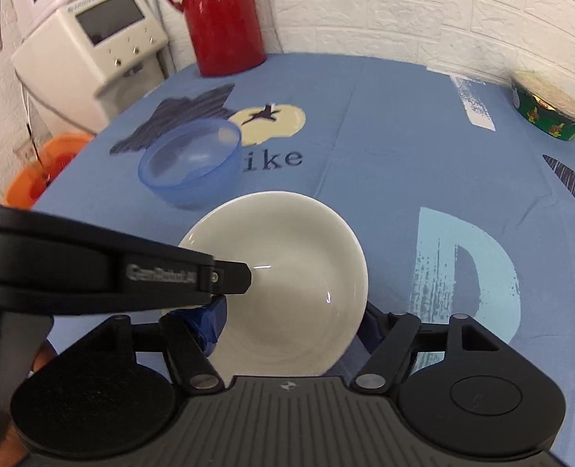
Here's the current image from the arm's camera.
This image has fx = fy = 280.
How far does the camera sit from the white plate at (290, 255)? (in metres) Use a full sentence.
The estimated depth of the white plate at (290, 255) from the camera is 0.15 metres.
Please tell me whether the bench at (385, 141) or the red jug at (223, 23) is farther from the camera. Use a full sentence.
Of the bench at (385, 141) and the red jug at (223, 23), the one farther from the camera is the red jug.
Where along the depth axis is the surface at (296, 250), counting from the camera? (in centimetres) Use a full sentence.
The distance from the camera to the surface at (296, 250) is 15 centimetres.
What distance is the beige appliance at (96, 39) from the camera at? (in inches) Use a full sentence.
Along the camera's viewing axis, the beige appliance at (96, 39) is 15 inches out.
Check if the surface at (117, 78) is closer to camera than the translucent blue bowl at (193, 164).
no
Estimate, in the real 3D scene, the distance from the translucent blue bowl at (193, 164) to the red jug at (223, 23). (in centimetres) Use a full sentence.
As the crow flies, the translucent blue bowl at (193, 164) to the red jug at (223, 23) is 31 centimetres.
